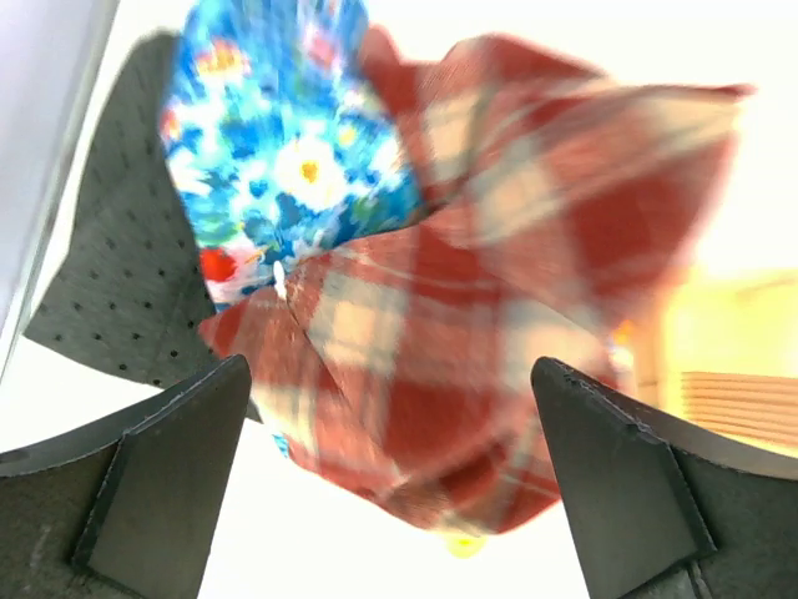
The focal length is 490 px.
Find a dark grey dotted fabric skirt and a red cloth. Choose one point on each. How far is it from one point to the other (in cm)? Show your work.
Dark grey dotted fabric skirt: pixel (126, 302), depth ~ 29.1 cm
Red cloth: pixel (566, 180), depth ~ 23.3 cm
Offset across the image ~ 25.2 cm
Depth offset = 29.1 - 23.3 = 5.8 cm
Total distance = sqrt(offset across the image**2 + depth offset**2) = sqrt(25.2**2 + 5.8**2) = 25.9 cm
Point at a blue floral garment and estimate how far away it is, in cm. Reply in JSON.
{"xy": [289, 169], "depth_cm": 24.3}
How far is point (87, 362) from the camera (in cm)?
29.6
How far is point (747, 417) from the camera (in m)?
0.344
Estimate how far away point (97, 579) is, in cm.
7.6
